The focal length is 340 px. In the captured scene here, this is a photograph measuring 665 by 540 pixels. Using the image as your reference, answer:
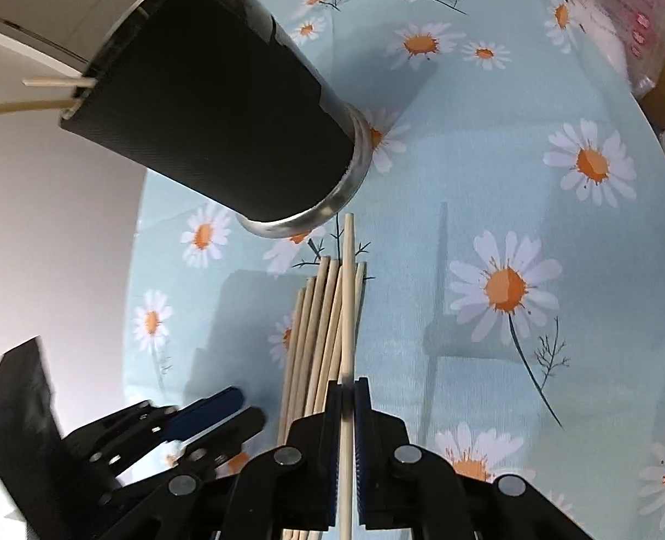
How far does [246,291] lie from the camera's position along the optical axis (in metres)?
0.24

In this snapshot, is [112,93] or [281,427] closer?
[112,93]

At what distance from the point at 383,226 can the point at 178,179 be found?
0.400ft

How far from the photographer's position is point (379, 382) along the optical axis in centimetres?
17.9

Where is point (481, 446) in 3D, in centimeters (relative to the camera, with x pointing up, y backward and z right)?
(-9.1, -14.5, 7.8)

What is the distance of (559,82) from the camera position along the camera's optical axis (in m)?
0.17

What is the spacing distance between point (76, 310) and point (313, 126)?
863mm

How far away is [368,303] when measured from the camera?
0.634 feet

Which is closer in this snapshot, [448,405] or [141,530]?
[141,530]

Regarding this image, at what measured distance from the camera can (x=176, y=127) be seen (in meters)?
0.12

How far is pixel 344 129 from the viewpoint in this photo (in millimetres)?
197

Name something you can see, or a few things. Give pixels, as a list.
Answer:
- single chopstick (345, 301)

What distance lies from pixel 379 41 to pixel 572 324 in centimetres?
26.1

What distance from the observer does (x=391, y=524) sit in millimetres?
59

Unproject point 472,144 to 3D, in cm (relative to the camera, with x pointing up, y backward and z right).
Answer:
(8.0, -18.6, 8.5)

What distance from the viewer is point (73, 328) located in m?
0.68

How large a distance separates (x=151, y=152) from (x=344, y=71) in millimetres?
182

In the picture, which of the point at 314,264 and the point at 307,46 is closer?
the point at 314,264
